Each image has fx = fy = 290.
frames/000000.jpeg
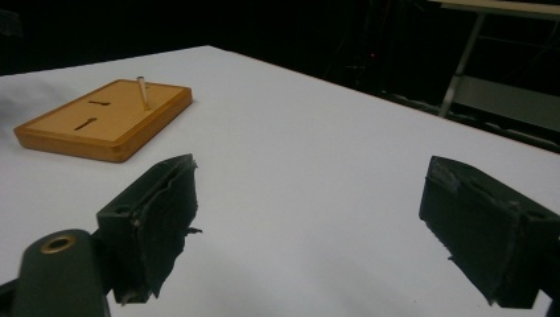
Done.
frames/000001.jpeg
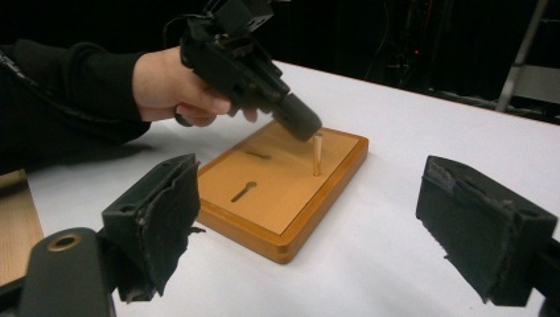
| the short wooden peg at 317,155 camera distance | 25.2 centimetres |
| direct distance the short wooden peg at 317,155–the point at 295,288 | 11.2 centimetres |
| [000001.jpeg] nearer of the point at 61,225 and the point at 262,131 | The point at 61,225 |
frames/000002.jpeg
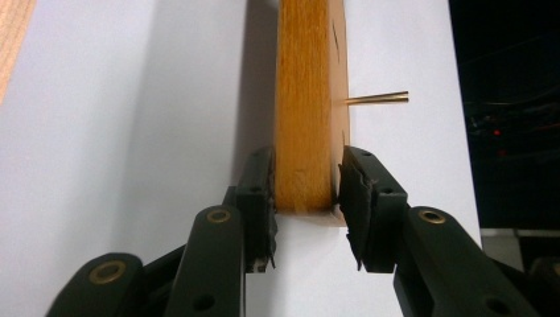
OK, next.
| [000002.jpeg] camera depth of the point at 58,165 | 11.4 centimetres |
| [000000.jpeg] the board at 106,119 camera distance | 32.1 centimetres |
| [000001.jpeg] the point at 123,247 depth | 6.5 centimetres |
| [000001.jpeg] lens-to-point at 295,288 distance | 18.7 centimetres |
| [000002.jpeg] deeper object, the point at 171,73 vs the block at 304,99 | The point at 171,73 |
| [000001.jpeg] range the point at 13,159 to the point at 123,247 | 33.2 centimetres |
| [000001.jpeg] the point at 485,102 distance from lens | 151.1 centimetres |
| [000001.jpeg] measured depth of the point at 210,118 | 30.0 centimetres |
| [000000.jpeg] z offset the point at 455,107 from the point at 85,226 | 140.9 centimetres |
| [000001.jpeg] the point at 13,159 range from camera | 29.5 centimetres |
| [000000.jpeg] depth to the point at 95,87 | 45.3 centimetres |
